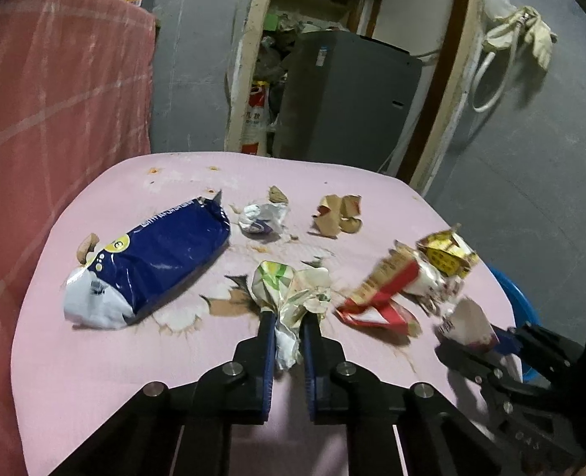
**Question:** Distance between the spot at pixel [172, 167] and the crumpled green-white wrapper at [291, 294] please
I need it in meters.
**Answer:** 0.217

**Question:** Distance of the crumpled green-white wrapper at [291, 294] from the lens in meters?
**Answer:** 0.120

**Question:** What depth would a depth sensor at the camera report for the spot at pixel [145, 315] in meters?
**Answer:** 0.117

**Question:** Tell me if the spot at pixel [433, 110] is beyond 0.47m from the camera.
**Answer:** Yes.

**Question:** From the spot at pixel [366, 429], how far is the spot at pixel [233, 41] in meters?
**Answer:** 0.702

**Question:** I want the depth gap: how far behind the spot at pixel [366, 429] is the spot at pixel [233, 41] in meters?
**Answer:** 0.431

